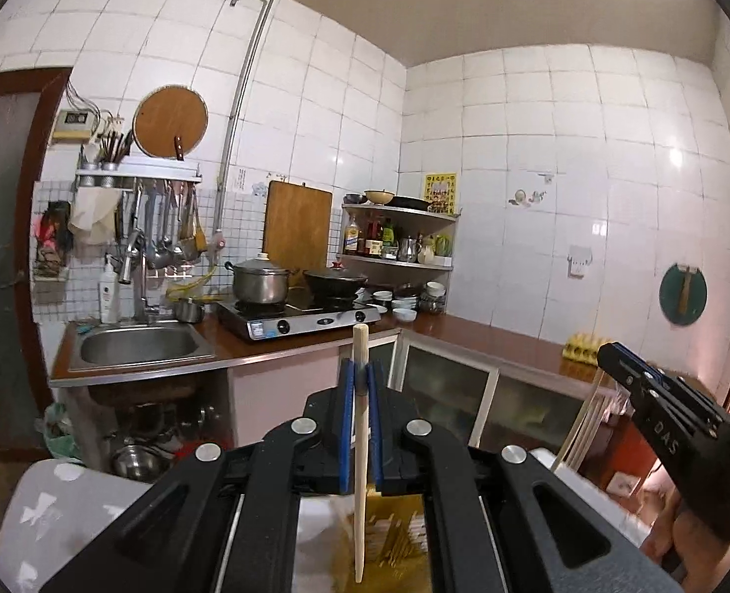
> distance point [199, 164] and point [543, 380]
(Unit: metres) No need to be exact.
1.8 m
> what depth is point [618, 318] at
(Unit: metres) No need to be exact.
1.3 m
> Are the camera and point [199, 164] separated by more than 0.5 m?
yes
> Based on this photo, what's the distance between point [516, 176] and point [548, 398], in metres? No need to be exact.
1.3 m
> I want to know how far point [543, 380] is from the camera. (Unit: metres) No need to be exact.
1.1 m
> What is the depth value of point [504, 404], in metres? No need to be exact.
1.2 m
